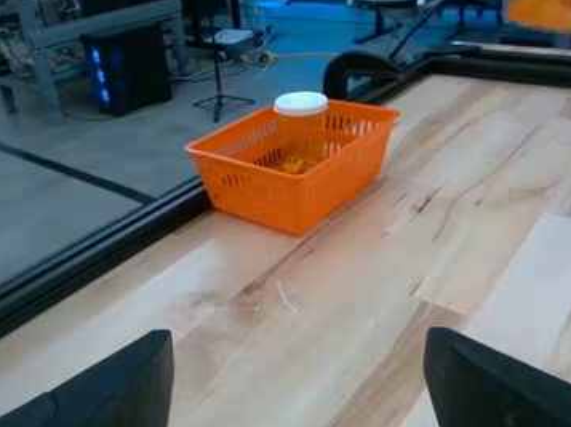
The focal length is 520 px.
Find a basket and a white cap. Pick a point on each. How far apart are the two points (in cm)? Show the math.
Basket: at (282, 200), depth ≈ 37.3 cm
White cap: at (301, 104), depth ≈ 42.6 cm
Gap across the image ≈ 8.8 cm
Depth gap = 42.6 − 37.3 = 5.3 cm
Straight-line distance = √(gap across the image² + depth gap²) = √(8.8² + 5.3²) = 10.3 cm
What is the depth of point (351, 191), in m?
0.427
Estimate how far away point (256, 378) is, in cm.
27.5
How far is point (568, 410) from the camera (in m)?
0.068
